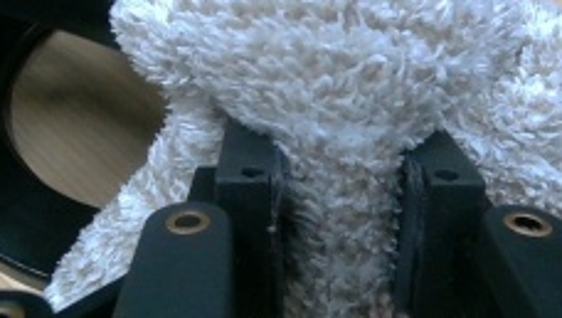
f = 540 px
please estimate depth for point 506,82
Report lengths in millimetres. 121 millimeters
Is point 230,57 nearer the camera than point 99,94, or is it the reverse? point 230,57
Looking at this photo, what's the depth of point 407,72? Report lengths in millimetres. 90 millimeters
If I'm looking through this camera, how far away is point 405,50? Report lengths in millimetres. 91 millimeters
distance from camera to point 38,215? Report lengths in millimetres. 246 millimeters
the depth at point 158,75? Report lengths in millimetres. 109 millimeters
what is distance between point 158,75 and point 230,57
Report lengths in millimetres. 23 millimeters
